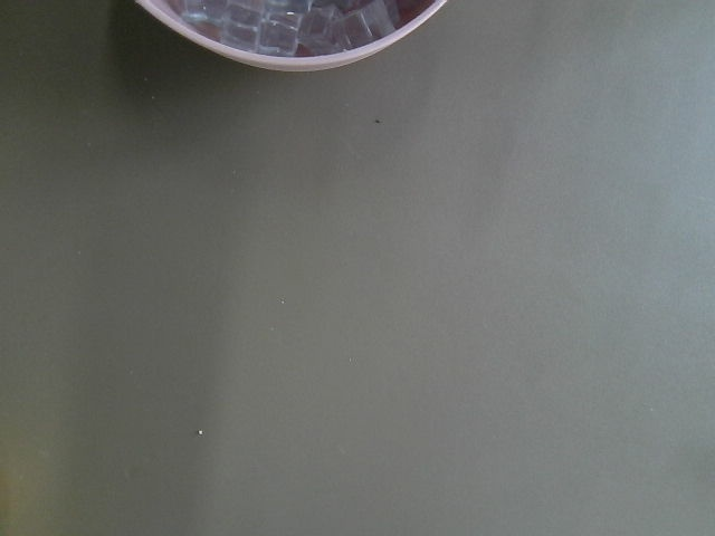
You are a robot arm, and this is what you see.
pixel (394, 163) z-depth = 13.4 in
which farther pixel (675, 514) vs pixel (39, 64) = pixel (675, 514)
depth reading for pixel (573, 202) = 13.9 in
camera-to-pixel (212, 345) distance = 13.4 in
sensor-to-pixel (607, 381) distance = 14.4 in
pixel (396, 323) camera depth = 13.8 in
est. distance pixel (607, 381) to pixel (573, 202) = 5.1 in
